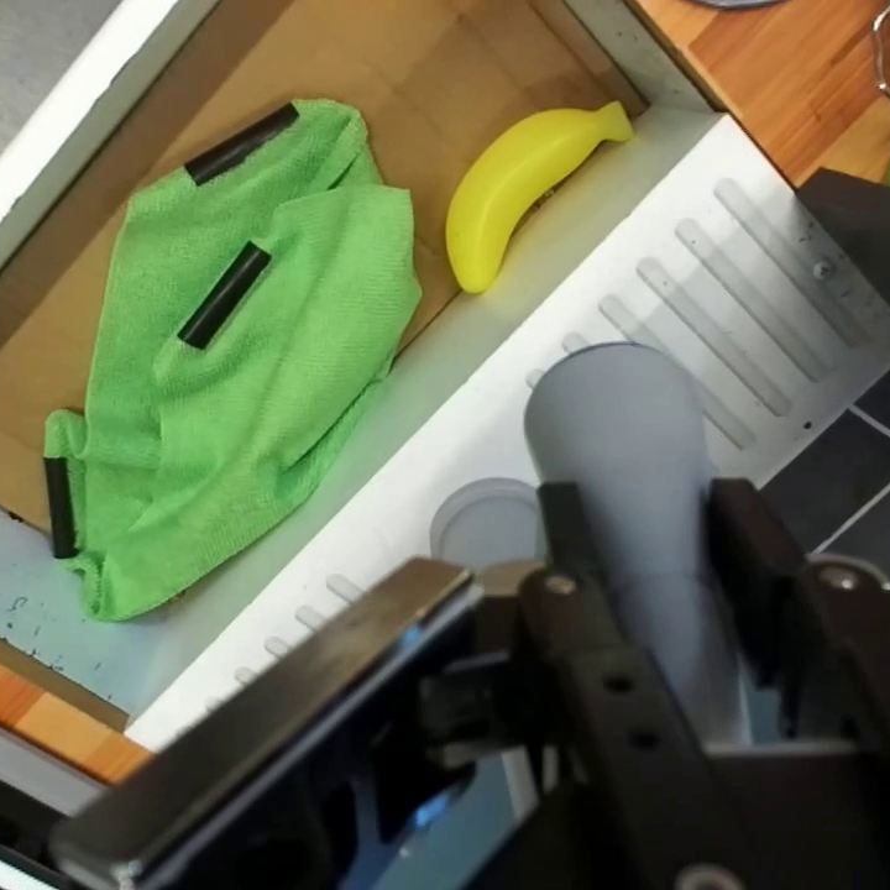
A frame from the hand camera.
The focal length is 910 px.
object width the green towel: 114 mm
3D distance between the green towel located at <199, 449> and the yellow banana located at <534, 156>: 183 mm
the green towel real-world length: 228 mm
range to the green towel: 377 mm
